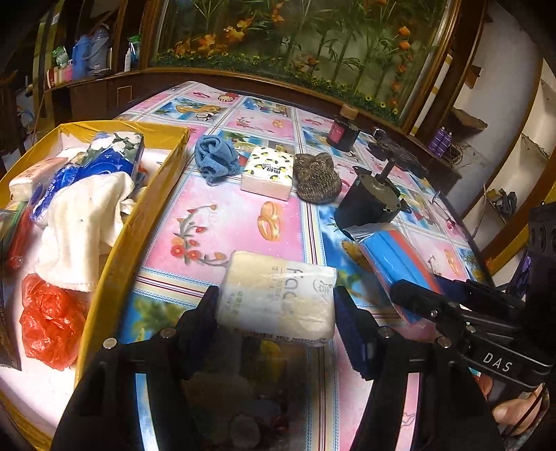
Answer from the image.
Prompt: Find a blue tissue pack and give the pixel. Not visible? Then just say 'skip'.
Response: (111, 155)

Prompt: Measured from the camera, is the spot at (448, 165) farther than the spot at (313, 179)? Write 1 for yes and 0 for no.
Response: 1

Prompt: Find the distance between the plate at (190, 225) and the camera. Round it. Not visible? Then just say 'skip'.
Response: skip

Prompt: Estimate the distance that separates the spot at (310, 383) and the spot at (221, 273). A rough figure will do.
Response: 103 millimeters

Prompt: Give the pixel coordinates of a white facial tissue pack. Not visible? Then just say 'skip'.
Response: (278, 298)

Prompt: Locate the blue cloth and estimate the distance from the camera (mm). Not visible? Then just say 'skip'.
Response: (215, 158), 205 millimeters

